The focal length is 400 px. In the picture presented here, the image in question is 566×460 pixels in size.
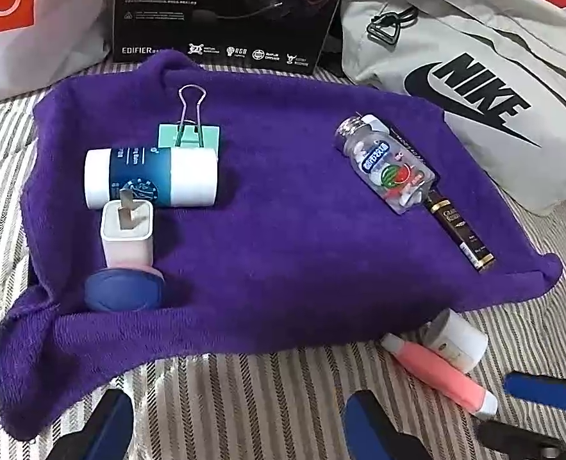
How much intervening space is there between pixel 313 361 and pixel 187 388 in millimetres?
69

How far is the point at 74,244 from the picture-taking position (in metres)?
0.182

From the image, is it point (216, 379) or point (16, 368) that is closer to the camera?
point (16, 368)

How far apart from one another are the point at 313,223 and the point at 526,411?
201 mm

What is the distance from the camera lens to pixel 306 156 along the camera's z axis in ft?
0.999

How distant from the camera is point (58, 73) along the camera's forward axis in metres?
0.295

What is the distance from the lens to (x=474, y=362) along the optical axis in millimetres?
201

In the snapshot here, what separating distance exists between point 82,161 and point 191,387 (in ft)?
0.540

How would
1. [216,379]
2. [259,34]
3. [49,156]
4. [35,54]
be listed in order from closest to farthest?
[216,379] → [49,156] → [35,54] → [259,34]

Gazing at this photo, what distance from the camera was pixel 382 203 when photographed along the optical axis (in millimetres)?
294

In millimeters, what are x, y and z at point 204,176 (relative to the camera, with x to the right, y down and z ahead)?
(-43, -31, 219)

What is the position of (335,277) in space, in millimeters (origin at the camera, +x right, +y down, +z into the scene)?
(32, 28, 235)

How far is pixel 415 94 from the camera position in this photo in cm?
37.6

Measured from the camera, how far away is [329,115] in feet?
1.121

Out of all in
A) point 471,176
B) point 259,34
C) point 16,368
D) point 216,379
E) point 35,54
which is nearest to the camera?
point 16,368

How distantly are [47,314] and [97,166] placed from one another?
9.4 cm

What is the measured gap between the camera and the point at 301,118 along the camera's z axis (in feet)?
1.095

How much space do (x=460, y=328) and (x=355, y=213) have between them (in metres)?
0.109

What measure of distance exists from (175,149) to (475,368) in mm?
234

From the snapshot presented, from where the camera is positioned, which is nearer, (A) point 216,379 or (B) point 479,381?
(A) point 216,379

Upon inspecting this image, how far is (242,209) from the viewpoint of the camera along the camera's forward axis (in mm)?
249

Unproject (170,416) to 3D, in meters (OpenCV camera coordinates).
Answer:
(-0.052, 0.086, 0.163)

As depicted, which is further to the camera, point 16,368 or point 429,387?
point 429,387
